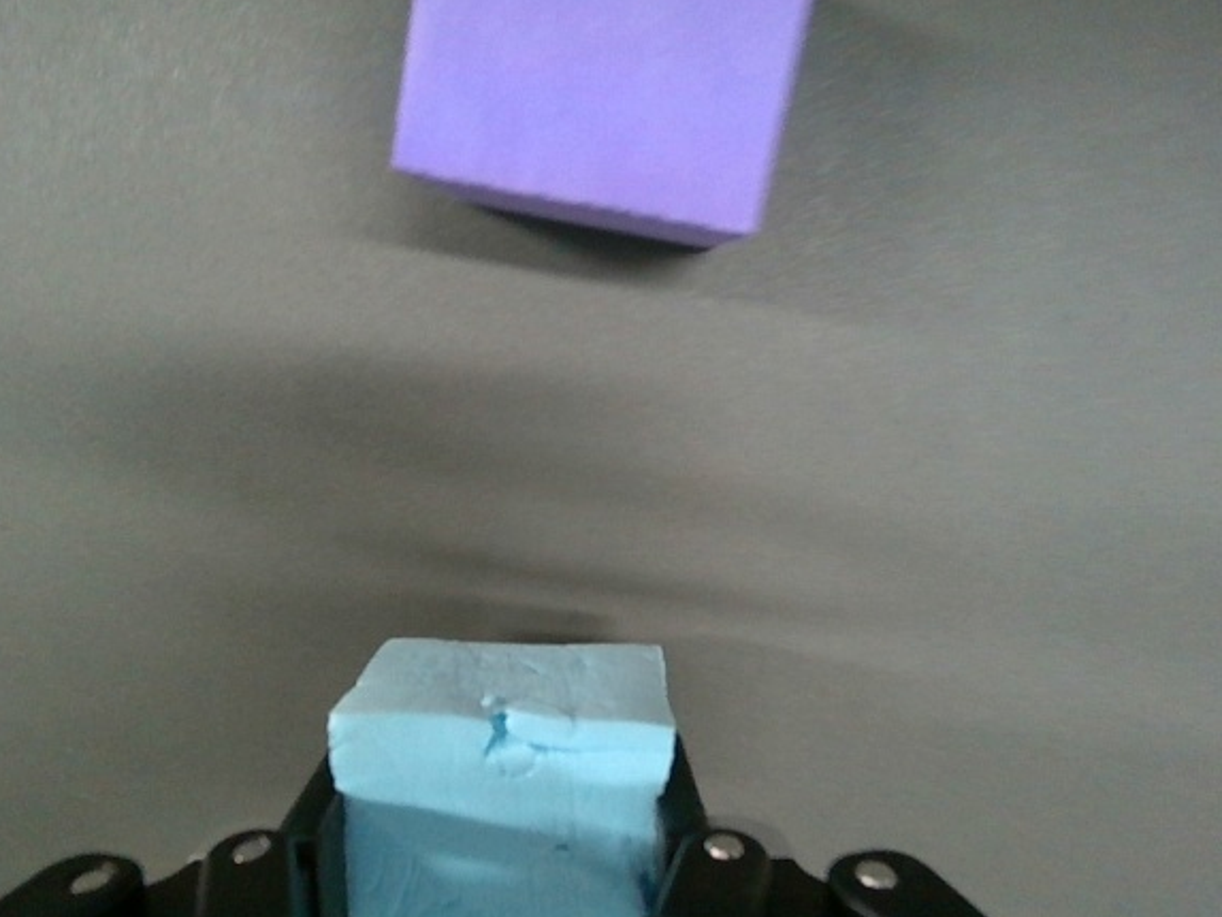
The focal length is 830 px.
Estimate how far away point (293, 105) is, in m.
0.191
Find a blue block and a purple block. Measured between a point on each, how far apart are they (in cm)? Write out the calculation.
Blue block: at (500, 770), depth ~ 13.2 cm
Purple block: at (593, 103), depth ~ 13.4 cm
Gap across the image ~ 10.9 cm
Depth gap = 13.4 - 13.2 = 0.2 cm
Distance = sqrt(gap across the image**2 + depth gap**2) = sqrt(10.9**2 + 0.2**2) = 10.9 cm
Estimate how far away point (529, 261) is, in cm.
19.5
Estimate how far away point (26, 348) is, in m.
0.209
